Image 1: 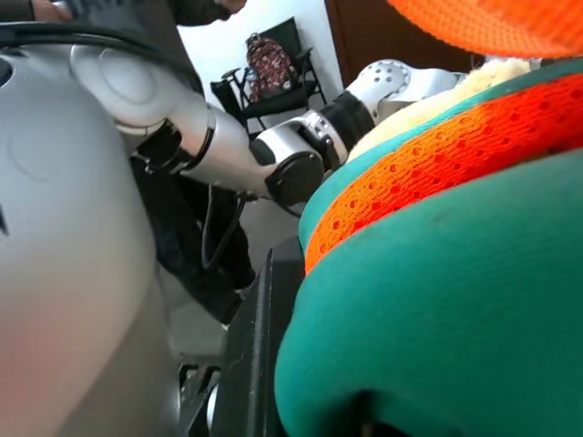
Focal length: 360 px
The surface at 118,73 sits 0.214 m from the camera.
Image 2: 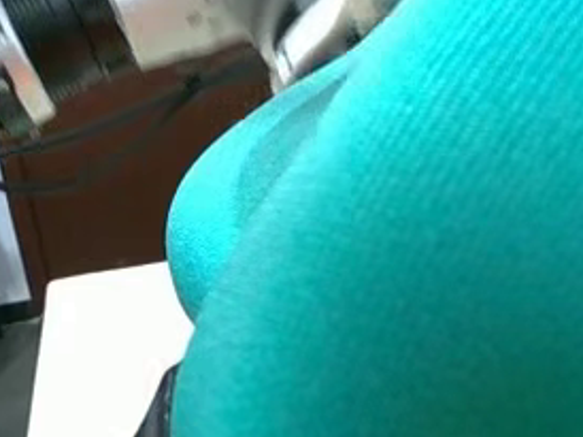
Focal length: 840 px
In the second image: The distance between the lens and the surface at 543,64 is 0.054 m.
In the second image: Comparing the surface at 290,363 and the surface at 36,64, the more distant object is the surface at 36,64.
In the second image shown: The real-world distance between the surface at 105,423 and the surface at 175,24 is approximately 0.241 m.
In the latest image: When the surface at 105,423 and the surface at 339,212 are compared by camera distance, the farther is the surface at 105,423.
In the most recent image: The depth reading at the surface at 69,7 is 0.329 m.
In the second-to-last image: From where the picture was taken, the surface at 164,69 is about 0.241 m away.
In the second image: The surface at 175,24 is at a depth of 0.346 m.
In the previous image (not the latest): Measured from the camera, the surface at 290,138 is 0.333 m away.
